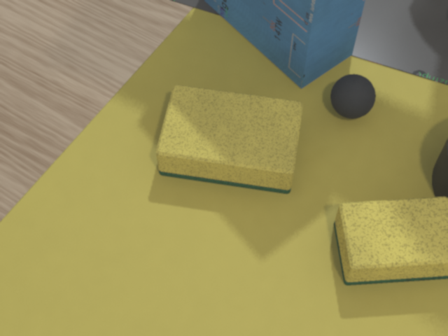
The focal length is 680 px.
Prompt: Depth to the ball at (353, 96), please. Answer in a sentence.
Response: I'd estimate 59.0 centimeters.

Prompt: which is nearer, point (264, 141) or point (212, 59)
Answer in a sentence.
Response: Point (264, 141) is closest.

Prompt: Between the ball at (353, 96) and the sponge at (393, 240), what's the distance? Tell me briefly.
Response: Just about 13.8 centimeters.

